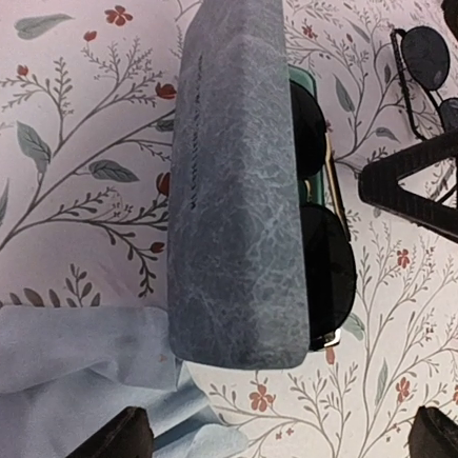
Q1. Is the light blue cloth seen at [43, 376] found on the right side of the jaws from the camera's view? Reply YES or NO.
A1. NO.

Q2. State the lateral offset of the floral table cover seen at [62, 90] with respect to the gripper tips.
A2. Left: 4.1 inches.

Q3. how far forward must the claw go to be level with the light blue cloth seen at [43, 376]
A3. 0.7 inches.

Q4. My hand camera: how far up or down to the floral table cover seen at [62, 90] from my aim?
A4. Up: 3.8 inches.

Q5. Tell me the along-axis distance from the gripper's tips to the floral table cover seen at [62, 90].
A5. 3.8 inches.

